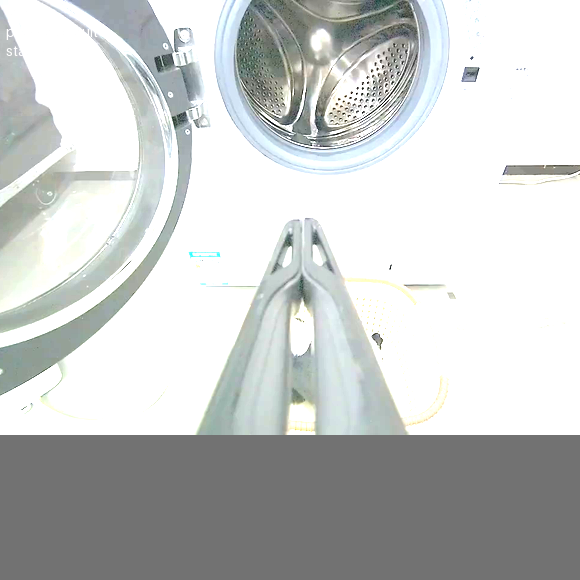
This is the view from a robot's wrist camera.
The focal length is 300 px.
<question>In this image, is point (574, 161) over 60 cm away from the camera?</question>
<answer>Yes</answer>
